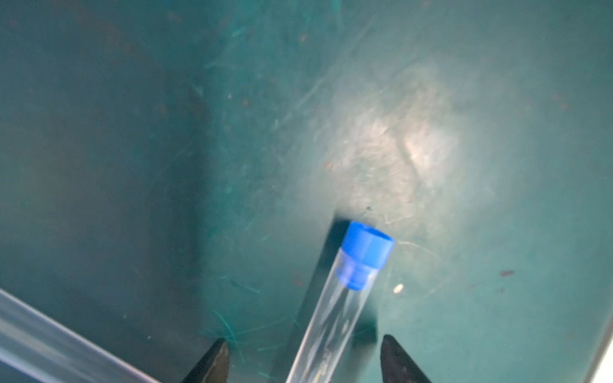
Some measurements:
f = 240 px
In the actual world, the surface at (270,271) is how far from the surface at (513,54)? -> around 0.113 meters
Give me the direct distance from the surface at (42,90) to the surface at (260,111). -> around 0.069 meters
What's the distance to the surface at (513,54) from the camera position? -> around 0.084 meters
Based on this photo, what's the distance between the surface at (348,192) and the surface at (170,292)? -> around 0.078 meters
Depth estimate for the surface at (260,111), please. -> around 0.082 meters
